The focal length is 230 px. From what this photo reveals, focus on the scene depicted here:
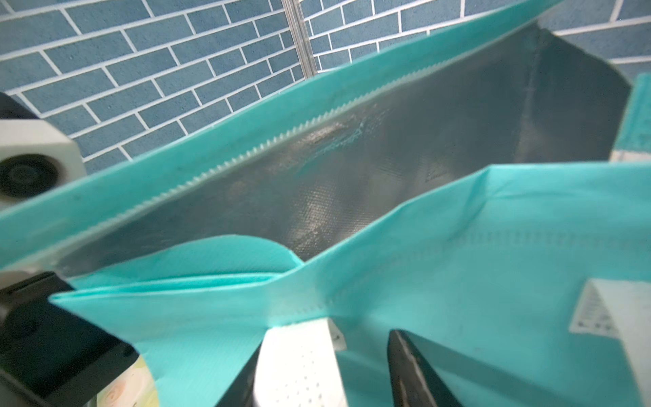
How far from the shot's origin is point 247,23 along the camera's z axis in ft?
1.94

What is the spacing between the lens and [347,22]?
0.57m

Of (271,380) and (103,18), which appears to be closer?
(271,380)

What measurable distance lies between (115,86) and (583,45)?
805 mm

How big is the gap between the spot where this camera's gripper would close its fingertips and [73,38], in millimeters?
650

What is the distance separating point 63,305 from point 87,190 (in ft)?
0.12

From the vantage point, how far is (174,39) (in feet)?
1.65

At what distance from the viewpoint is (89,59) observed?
42.7 cm

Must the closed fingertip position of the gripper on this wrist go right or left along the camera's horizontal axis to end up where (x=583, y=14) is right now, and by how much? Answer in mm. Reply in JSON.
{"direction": "right", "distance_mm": 349}

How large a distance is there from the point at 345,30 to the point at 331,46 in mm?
70

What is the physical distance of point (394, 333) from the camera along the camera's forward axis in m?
0.09

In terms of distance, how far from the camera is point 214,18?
54.1 cm

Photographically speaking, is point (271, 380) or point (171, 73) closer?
point (271, 380)

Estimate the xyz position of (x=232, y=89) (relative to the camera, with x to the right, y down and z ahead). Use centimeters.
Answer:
(-25.6, -30.3, 61.0)

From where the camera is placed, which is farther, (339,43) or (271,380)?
(339,43)

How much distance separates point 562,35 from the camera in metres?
0.34

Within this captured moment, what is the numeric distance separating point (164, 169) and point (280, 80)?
2.367ft

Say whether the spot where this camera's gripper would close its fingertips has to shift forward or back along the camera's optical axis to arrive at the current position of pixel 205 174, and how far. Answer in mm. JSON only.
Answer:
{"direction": "back", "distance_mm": 21}

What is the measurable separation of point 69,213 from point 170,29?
24.73 inches

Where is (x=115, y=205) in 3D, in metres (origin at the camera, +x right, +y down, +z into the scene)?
(-0.063, -0.002, 0.068)

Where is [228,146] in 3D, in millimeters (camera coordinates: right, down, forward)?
(-32, -19, 74)

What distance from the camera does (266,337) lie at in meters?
0.08

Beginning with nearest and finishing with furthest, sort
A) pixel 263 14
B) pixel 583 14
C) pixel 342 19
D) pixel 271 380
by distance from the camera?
pixel 271 380, pixel 583 14, pixel 342 19, pixel 263 14

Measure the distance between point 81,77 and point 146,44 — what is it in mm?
131

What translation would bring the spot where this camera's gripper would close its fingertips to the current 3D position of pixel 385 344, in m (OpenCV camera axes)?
(0.023, 0.001, 0.001)

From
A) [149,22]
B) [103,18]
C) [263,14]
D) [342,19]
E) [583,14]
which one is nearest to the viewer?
[583,14]

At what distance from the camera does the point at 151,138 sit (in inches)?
20.44
